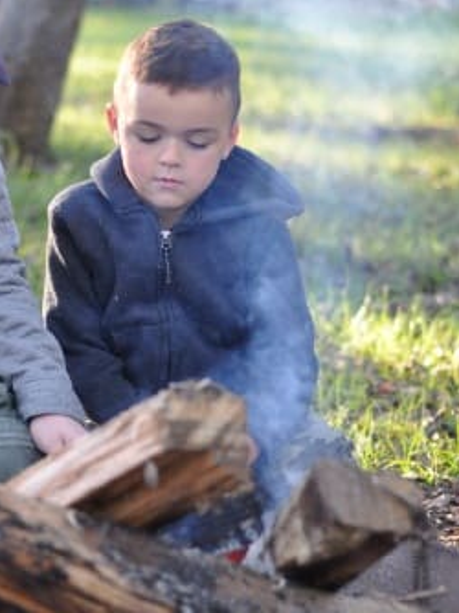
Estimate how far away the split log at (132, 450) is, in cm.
209.6
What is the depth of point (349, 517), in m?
2.154
